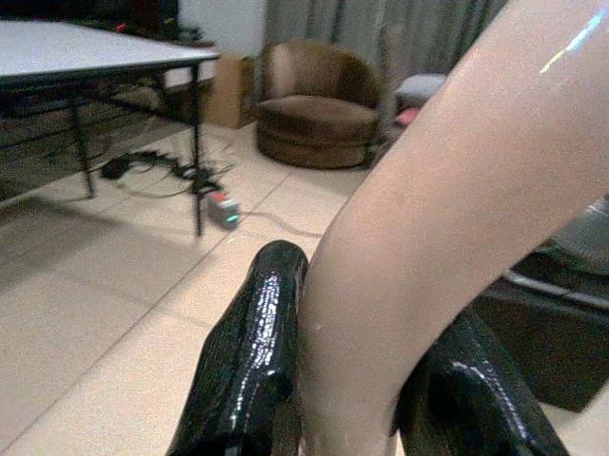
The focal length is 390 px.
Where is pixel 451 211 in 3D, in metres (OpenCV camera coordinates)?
(0.021, -0.002, 0.054)

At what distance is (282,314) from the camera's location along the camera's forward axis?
0.061 metres

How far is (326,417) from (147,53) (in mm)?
1072

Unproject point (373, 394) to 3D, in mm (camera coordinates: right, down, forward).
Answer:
(11, 28, 64)

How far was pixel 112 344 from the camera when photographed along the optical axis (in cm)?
94.4

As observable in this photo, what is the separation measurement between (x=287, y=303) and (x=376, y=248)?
0.018m

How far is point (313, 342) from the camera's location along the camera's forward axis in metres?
0.064

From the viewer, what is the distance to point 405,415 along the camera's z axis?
0.065m

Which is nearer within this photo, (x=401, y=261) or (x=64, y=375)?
(x=401, y=261)

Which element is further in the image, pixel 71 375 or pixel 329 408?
pixel 71 375

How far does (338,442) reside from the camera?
7.0cm

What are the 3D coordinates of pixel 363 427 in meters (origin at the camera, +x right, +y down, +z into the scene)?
(0.010, 0.036, 0.068)

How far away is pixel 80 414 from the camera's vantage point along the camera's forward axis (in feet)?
2.640

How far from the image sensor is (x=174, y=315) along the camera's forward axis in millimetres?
1048

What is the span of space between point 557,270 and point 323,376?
109.2 centimetres

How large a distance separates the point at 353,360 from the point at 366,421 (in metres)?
0.014

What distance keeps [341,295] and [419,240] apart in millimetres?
15

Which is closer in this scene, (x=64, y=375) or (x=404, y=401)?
(x=404, y=401)

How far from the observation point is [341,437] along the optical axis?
0.069 meters

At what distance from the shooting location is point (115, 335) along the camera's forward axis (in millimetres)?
966
